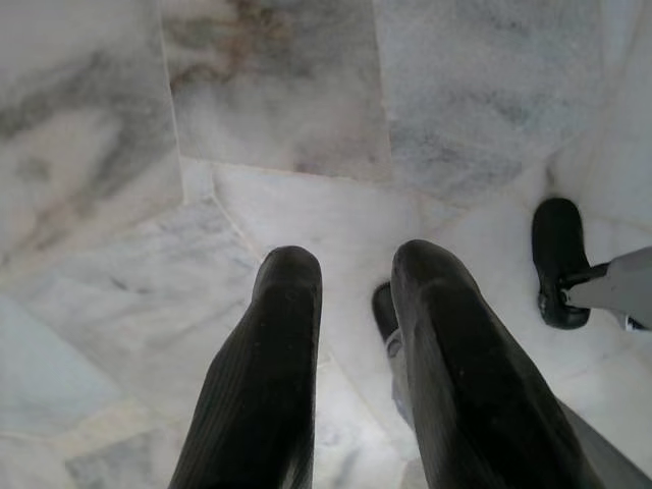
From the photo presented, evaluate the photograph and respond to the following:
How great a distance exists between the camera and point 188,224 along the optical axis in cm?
63.6

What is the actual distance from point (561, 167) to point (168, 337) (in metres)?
0.66

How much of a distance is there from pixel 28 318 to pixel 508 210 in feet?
2.57

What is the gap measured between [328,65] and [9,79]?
49.4cm

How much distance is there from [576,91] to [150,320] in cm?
73.4

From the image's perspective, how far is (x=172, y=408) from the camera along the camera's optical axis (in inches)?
26.70

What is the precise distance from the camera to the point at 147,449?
693 millimetres

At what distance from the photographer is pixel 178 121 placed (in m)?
0.62

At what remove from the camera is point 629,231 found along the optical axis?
61.7cm

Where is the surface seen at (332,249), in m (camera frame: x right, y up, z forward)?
(0.005, -0.007, 0.624)

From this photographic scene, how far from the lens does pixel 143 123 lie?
0.62 meters

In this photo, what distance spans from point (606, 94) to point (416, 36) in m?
0.29

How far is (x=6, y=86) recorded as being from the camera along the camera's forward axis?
2.087ft

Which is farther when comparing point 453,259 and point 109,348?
point 109,348

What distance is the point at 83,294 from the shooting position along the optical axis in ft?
2.17

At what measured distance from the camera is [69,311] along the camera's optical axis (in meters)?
0.67

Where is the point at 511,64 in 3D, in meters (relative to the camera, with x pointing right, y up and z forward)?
(0.263, 0.259, 0.590)

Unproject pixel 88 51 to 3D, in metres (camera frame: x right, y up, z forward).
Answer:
(-0.366, 0.293, 0.621)

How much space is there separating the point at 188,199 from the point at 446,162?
1.285ft

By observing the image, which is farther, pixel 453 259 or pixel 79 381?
pixel 79 381
